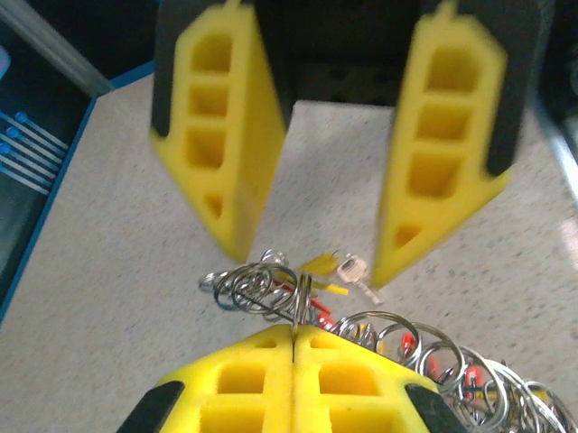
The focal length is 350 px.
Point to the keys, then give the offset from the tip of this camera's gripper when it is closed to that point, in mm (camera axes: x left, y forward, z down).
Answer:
(350, 268), offset (-55, 228, 14)

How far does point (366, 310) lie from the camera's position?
0.299 meters

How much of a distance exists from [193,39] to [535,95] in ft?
1.163

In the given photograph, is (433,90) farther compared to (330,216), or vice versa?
(330,216)

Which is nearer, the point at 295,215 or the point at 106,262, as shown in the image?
the point at 295,215

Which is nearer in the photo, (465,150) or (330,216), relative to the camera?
(465,150)

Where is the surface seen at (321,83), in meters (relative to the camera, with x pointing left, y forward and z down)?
(-0.013, 0.133, -0.051)

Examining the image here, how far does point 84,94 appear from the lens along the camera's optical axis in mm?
762

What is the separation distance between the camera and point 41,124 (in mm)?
664

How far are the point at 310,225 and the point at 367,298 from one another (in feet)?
0.320

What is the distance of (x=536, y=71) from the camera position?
7.3cm

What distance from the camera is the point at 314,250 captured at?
1.140 ft

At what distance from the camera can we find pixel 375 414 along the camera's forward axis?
0.058 metres

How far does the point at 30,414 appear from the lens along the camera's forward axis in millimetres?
401

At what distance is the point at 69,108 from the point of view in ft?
2.378

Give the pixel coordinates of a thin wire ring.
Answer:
[297, 302]

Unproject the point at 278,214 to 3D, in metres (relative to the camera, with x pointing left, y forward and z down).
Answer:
(0.011, 0.387, -0.002)

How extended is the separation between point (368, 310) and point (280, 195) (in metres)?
0.165

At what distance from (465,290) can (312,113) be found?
10.74 inches

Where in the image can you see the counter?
(108, 271)
